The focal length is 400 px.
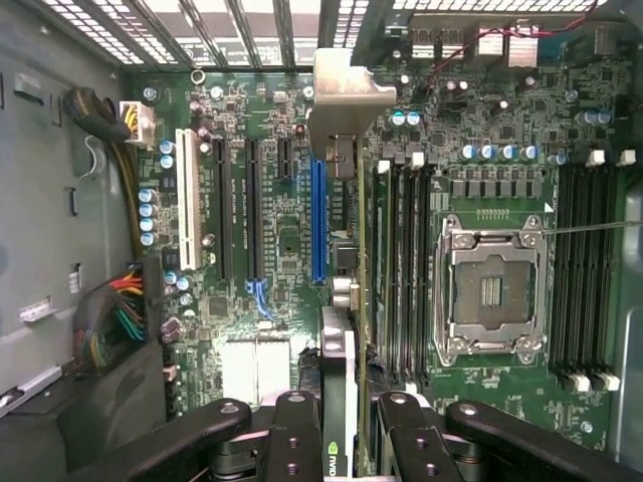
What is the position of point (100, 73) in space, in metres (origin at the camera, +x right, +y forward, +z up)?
(-0.124, 0.221, 0.097)

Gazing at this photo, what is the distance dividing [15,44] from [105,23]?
39 millimetres

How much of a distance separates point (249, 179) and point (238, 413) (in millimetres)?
173

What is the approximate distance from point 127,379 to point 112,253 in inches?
2.96

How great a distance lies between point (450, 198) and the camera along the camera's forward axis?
259mm

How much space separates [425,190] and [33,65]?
213 mm

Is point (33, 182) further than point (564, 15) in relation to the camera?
No

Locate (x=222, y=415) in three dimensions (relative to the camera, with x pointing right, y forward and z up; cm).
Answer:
(-2.4, 9.5, -4.1)

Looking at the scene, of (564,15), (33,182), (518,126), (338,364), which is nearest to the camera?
(338,364)

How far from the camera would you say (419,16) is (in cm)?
21.6

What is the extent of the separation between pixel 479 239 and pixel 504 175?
0.04 metres

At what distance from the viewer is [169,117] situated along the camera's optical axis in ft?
0.81

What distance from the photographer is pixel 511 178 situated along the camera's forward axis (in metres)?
0.26

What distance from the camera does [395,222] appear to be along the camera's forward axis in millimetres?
258

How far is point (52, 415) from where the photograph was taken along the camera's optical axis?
14.7cm

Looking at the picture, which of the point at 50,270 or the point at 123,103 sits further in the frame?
the point at 123,103

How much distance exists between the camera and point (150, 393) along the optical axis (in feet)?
0.72

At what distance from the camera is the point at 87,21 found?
0.18 metres

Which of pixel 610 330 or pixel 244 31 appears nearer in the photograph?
pixel 244 31

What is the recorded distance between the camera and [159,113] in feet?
0.81

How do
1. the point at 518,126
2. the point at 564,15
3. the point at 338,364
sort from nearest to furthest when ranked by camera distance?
the point at 338,364
the point at 564,15
the point at 518,126

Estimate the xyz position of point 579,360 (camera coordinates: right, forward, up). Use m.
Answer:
(0.178, 0.269, -0.079)

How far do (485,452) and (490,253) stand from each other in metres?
0.18
